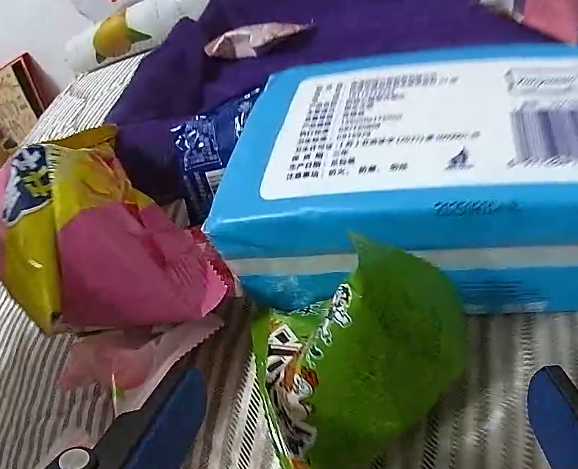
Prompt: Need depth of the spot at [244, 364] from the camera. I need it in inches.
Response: 6.6

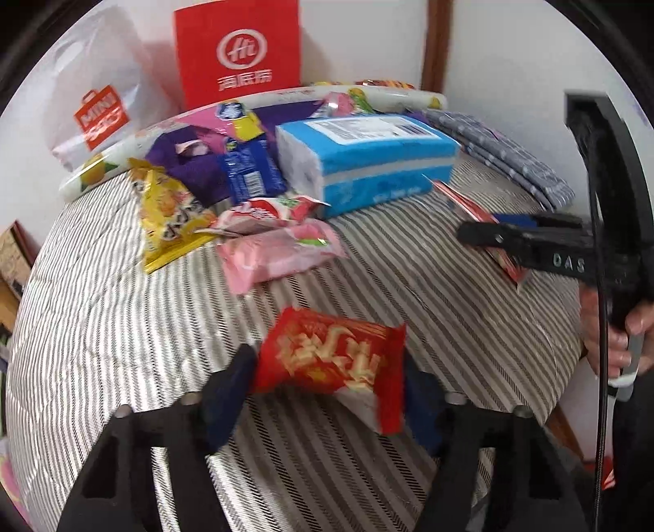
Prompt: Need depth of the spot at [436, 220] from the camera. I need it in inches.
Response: 7.6

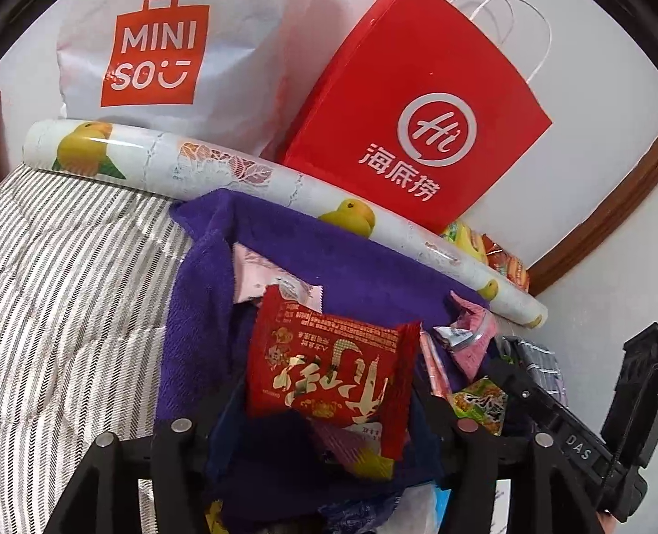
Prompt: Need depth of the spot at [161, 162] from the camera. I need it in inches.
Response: 6.9

